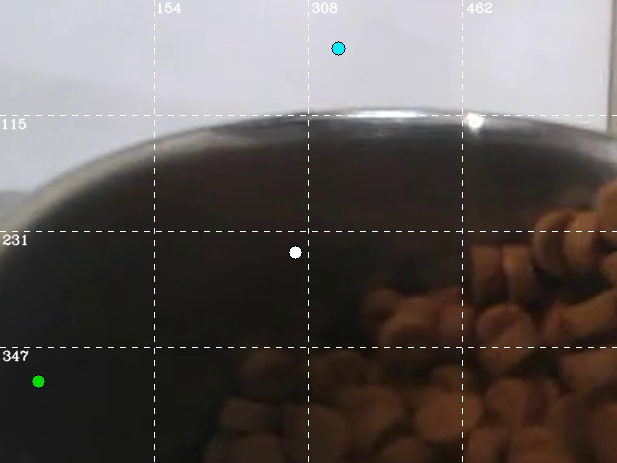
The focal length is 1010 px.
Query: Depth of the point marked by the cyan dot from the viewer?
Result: 14 inches
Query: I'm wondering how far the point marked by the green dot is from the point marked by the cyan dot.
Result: 10 inches
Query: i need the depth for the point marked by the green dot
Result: 5 inches
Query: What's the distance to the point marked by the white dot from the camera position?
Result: 5 inches
